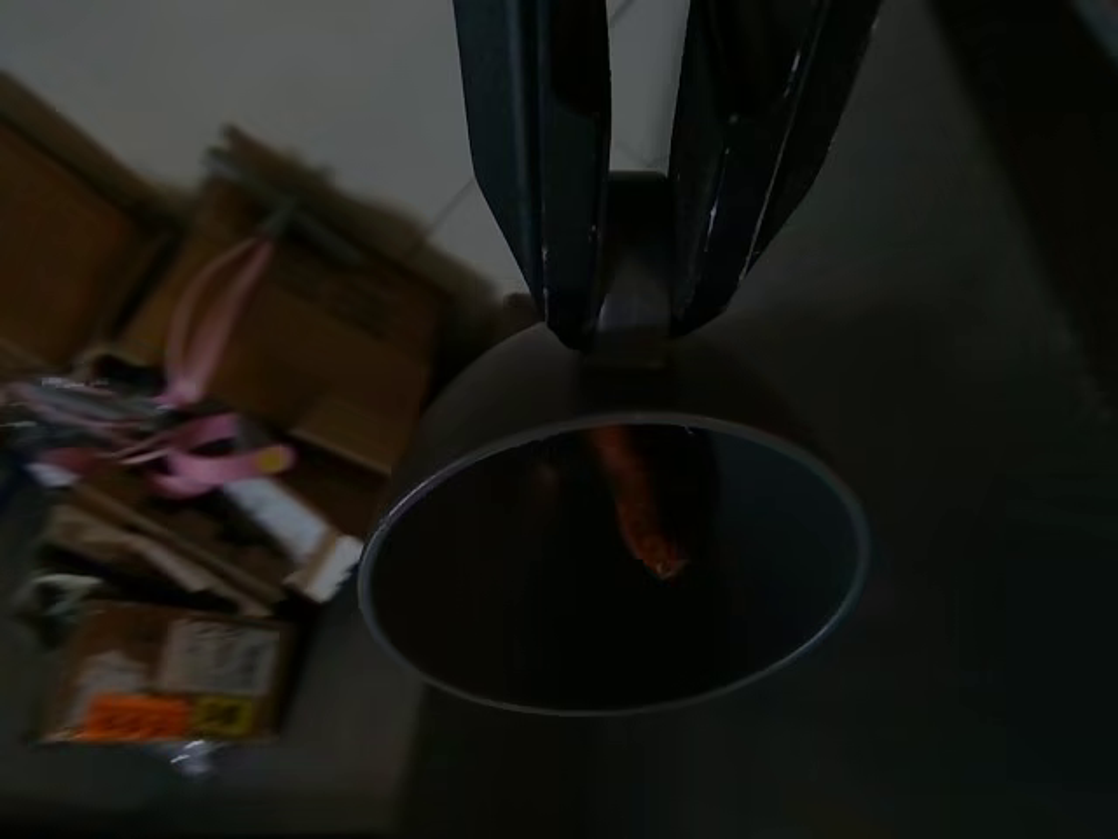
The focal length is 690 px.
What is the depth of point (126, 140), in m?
0.916
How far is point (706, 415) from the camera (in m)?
0.097
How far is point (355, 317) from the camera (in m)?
0.925
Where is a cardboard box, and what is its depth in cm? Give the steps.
Pixel: (152, 673)
Endpoints: (164, 739), (171, 608)
Apparent size = √((171 − 164)² + (739 − 608)²) = 131 px
Actual size ≈ 16.6 cm
Distance from the camera = focal length × actual size / apparent size = 690 × 16.6 / 131 = 87.4 cm
